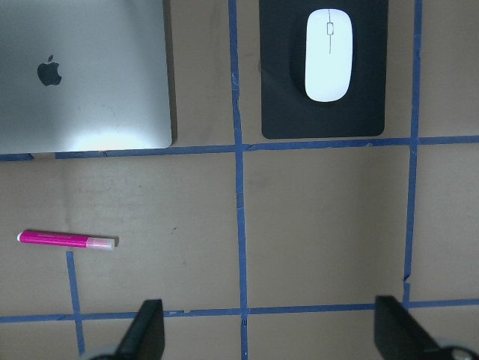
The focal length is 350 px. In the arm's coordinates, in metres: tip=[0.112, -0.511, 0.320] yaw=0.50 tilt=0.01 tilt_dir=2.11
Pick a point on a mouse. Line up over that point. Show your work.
Mouse: at (328, 65)
Going straight down, the gripper lands at: (250, 197)
Offset right in the image ≈ 0.101 m
Offset up in the image ≈ 0.170 m
Image right, in the arm's axes = (cos(yaw), sin(yaw)) = (cos(0.50), sin(0.50)) = (0.878, 0.479)
Image up, in the arm's axes = (-sin(yaw), cos(yaw)) = (-0.479, 0.878)
Move = offset right × image right + offset up × image up = 0.101 × (0.878, 0.479) + 0.170 × (-0.479, 0.878) = (0.007, 0.198) m
New position = tip + move = (0.112, -0.511) + (0.007, 0.198) = (0.119, -0.313) m
Distance to move = √(0.007² + 0.198²) = 0.198 m
Lined up already (within 0.02 m)? 0.198 ≥ 0.02, so no
